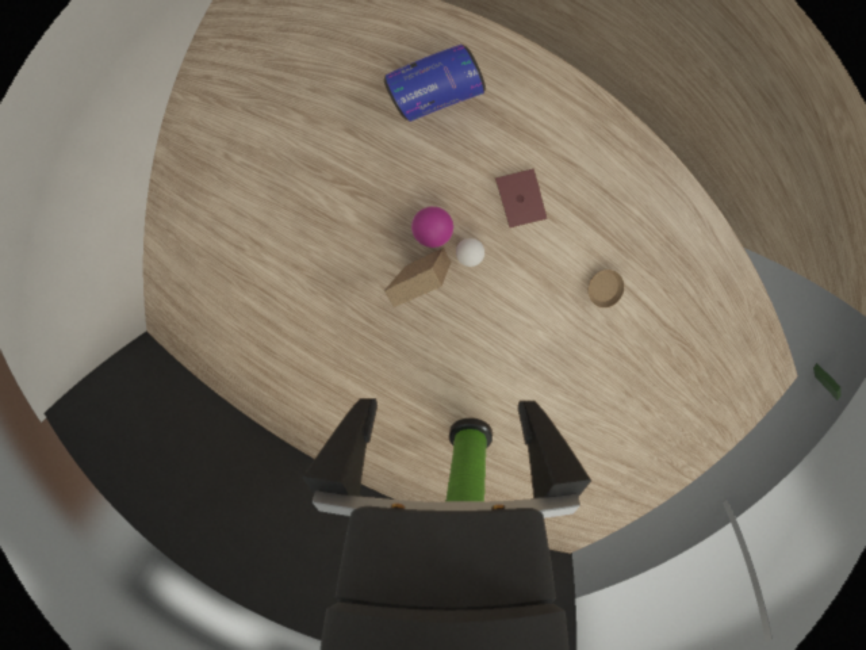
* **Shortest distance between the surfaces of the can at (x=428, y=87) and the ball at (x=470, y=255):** 18 cm
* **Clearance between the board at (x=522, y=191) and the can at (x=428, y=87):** 11 cm
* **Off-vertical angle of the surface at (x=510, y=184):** 90 deg
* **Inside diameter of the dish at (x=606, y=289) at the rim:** 6 cm
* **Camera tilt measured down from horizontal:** 61 deg
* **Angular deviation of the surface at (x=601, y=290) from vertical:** 90 deg
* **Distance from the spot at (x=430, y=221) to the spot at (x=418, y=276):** 8 cm
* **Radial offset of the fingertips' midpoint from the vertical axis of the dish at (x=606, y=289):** 21 cm
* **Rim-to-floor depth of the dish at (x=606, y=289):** 1 cm
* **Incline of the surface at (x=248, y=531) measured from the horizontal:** 90 deg
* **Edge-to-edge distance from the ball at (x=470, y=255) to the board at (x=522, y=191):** 5 cm
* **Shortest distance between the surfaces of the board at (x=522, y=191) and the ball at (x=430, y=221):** 7 cm
